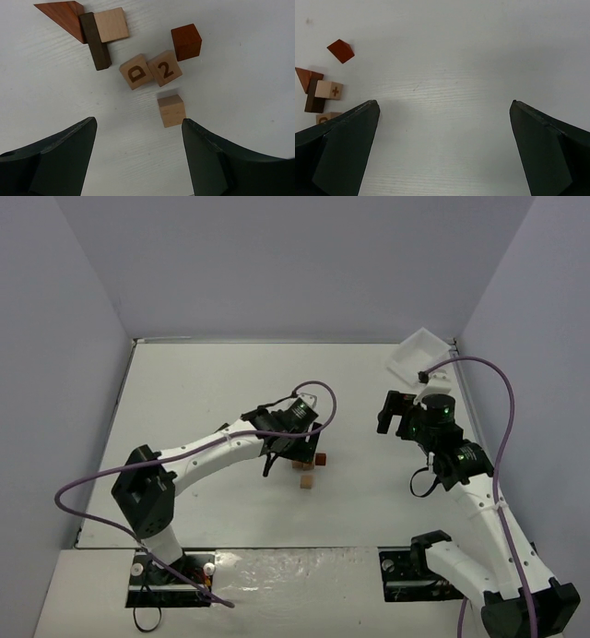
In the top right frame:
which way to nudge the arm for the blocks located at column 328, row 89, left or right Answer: Left.
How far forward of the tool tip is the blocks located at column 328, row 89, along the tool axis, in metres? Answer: Approx. 0.144 metres.
